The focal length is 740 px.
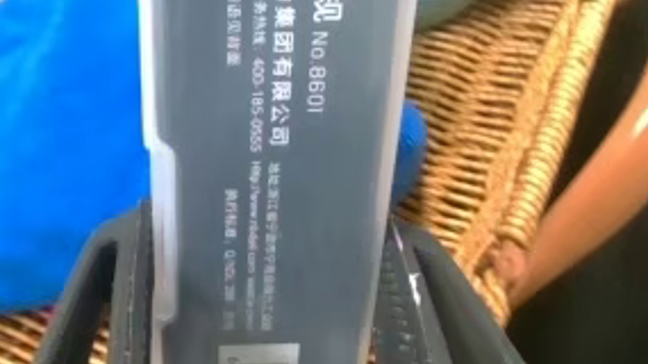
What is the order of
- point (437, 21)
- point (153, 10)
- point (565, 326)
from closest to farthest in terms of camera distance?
point (153, 10) < point (565, 326) < point (437, 21)

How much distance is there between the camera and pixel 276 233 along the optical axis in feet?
0.354

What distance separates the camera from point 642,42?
31.0 centimetres

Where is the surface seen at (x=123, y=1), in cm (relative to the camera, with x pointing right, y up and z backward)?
(-5.6, 5.0, -20.7)

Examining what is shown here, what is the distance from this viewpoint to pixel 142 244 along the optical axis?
0.107m

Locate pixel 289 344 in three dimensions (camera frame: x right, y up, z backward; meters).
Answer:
(-0.005, -0.026, -0.115)

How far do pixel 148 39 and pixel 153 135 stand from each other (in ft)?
0.043

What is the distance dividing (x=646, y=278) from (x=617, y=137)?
0.108 meters

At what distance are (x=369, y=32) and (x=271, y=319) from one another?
0.044m

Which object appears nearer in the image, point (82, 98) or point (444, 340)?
point (444, 340)

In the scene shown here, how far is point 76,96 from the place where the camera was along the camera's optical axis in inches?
8.13

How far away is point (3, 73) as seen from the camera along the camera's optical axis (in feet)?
0.714

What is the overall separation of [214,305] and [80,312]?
0.022m

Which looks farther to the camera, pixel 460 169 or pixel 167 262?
pixel 460 169

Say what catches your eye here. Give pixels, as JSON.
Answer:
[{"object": "clear plastic case", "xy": [276, 196]}]

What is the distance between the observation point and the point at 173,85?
9.8 centimetres

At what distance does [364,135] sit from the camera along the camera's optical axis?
0.105 meters

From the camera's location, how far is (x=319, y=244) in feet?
0.360
